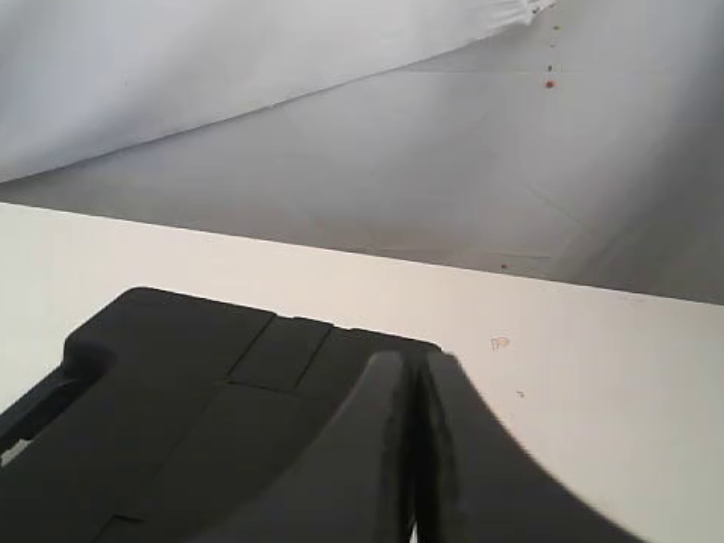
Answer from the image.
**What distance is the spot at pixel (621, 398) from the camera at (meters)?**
0.554m

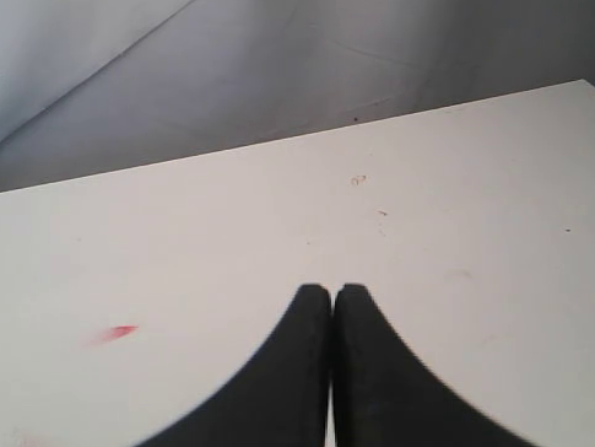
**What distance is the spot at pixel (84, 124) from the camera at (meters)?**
0.998m

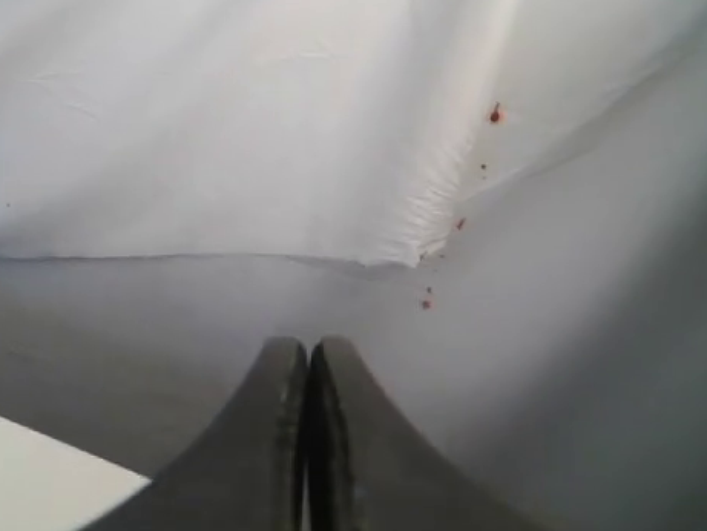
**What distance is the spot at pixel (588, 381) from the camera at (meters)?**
0.978m

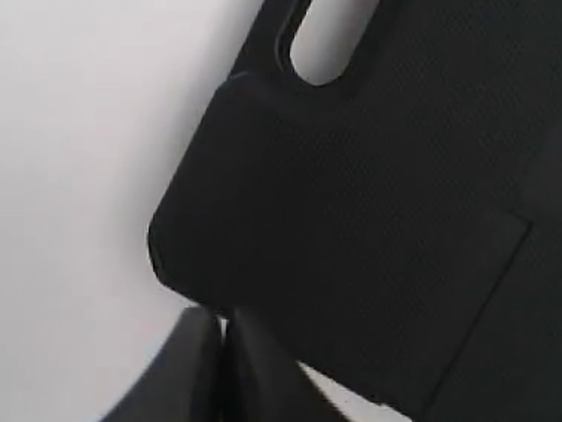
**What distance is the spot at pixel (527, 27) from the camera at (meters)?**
0.240m

